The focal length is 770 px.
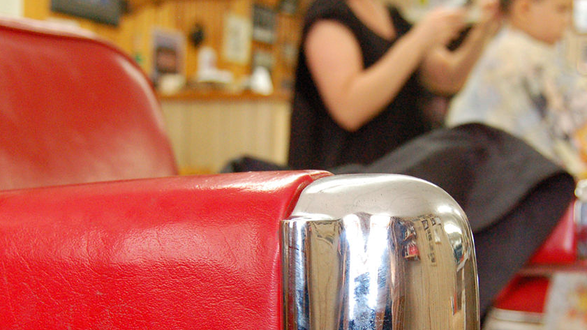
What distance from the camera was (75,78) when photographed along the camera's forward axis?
0.92 m

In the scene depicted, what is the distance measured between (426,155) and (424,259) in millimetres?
685

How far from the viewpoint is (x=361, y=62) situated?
1632 millimetres

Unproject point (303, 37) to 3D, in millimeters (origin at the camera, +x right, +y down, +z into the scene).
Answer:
(23, -264, 1612)

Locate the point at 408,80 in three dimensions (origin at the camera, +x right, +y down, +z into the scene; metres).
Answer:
(0.26, -0.19, 1.72)

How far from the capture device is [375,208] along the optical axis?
33cm

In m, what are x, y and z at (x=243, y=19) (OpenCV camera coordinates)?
(-0.39, -1.15, 6.21)

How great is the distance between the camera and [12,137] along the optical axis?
796mm

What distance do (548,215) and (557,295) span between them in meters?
1.38

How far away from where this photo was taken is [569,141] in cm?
254

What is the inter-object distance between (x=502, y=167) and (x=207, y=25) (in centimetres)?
503

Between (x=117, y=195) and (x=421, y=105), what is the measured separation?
143cm

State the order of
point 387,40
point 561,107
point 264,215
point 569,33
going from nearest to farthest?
point 264,215, point 387,40, point 561,107, point 569,33

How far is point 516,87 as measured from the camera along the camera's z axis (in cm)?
256

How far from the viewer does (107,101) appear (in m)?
0.94

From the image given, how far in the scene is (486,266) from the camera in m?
0.95

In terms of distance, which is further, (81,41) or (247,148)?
(247,148)

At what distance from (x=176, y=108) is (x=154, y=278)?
10.1 feet

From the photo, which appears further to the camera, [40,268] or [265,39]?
[265,39]

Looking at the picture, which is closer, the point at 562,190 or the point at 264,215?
the point at 264,215

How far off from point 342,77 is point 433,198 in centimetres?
123

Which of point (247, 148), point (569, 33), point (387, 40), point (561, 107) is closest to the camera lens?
point (387, 40)

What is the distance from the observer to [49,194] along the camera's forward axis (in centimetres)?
41
